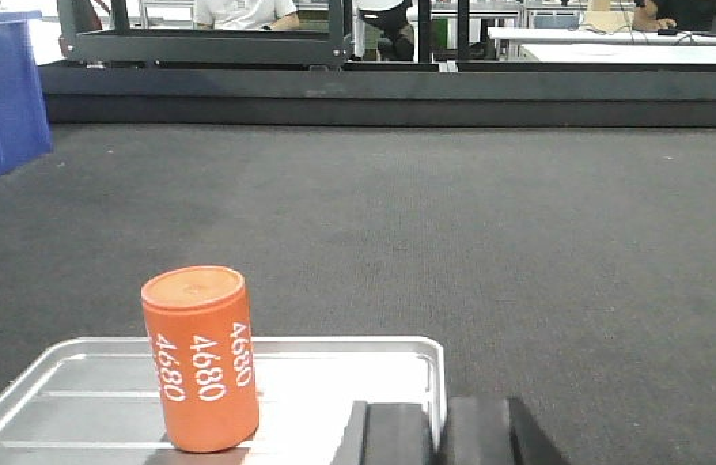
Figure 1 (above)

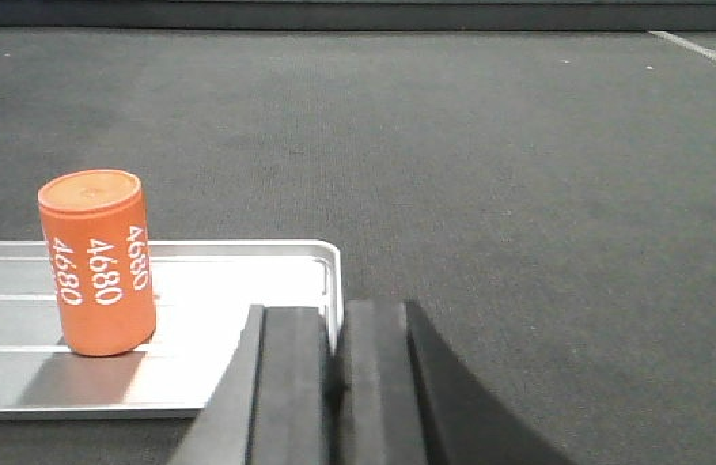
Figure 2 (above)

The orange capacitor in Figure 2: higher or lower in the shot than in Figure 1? Higher.
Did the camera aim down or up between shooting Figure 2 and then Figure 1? Up.
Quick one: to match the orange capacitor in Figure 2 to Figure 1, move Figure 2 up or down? Down.
